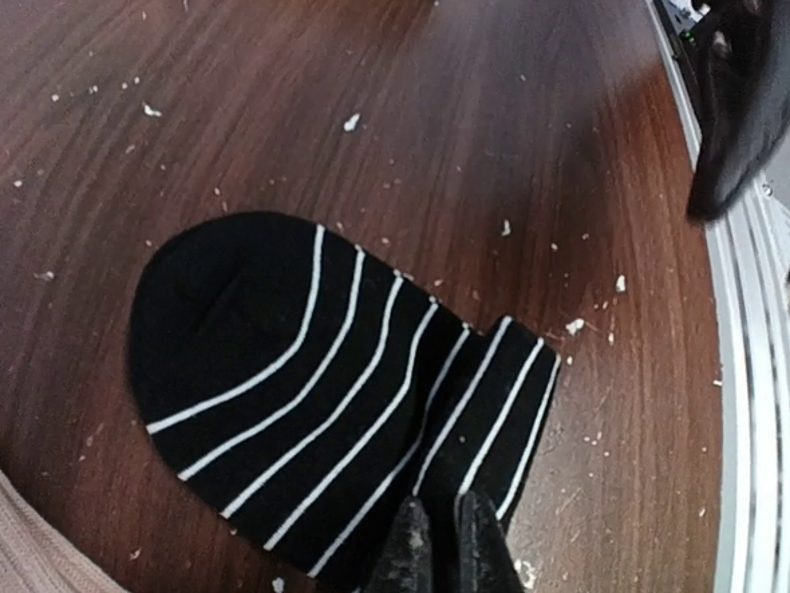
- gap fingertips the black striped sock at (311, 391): 4 cm.
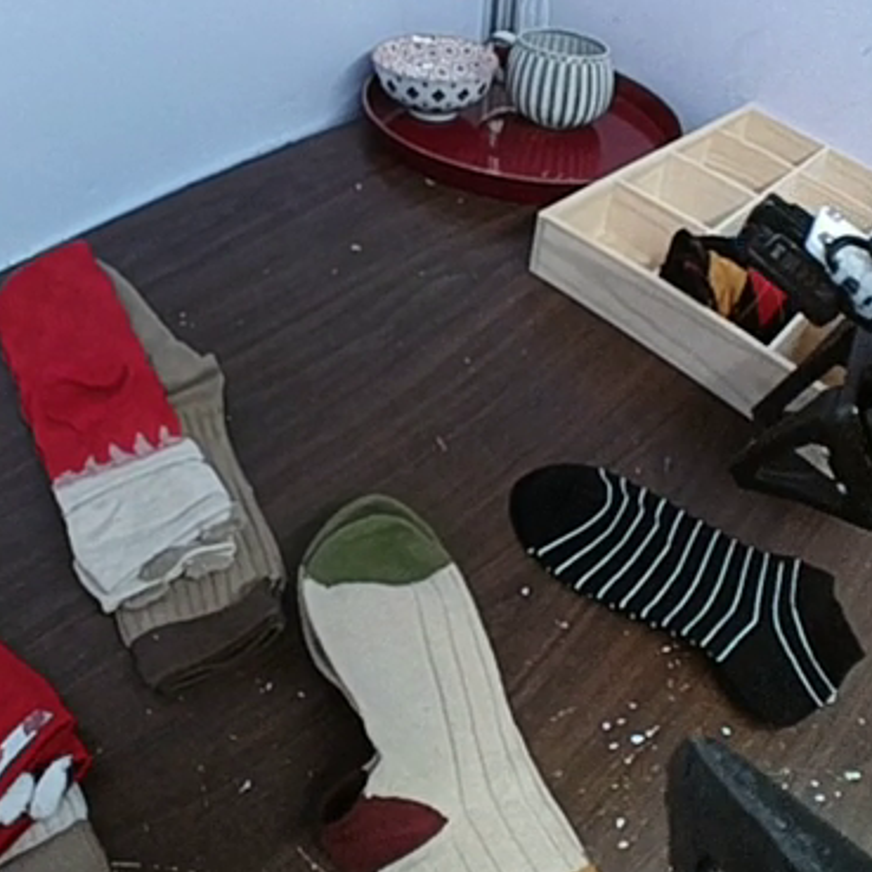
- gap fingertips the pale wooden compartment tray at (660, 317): 44 cm.
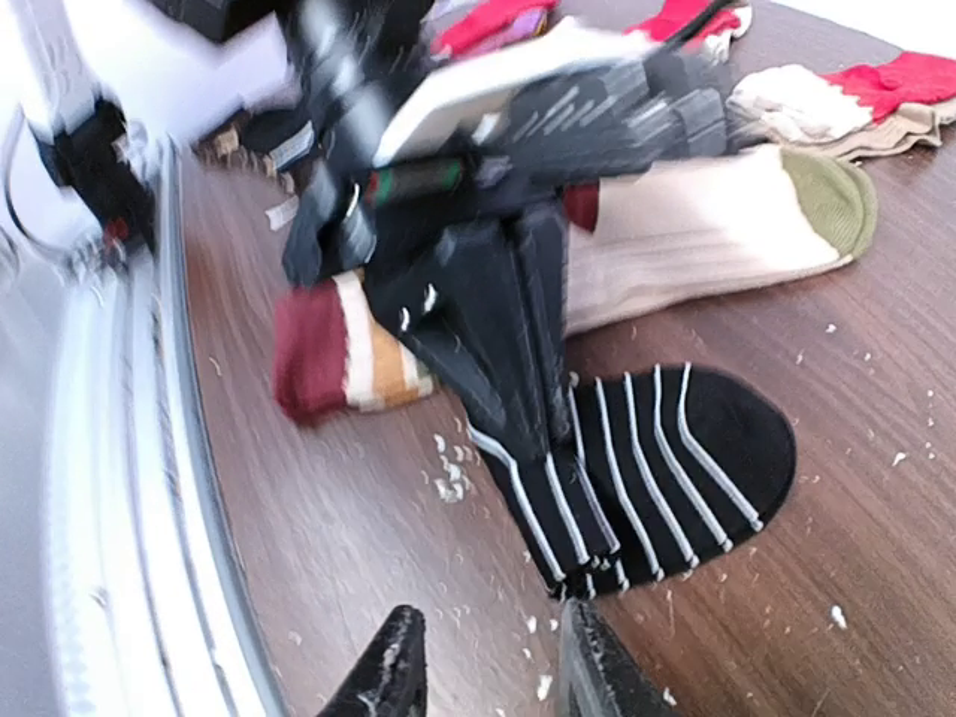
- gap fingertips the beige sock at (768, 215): 22 cm.
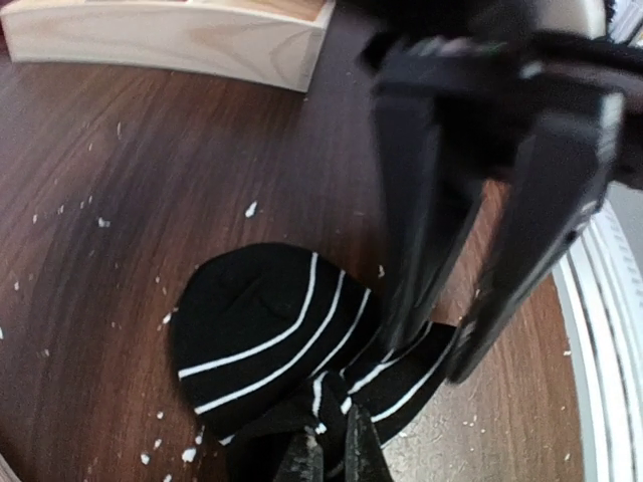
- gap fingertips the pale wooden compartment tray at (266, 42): 21 cm.
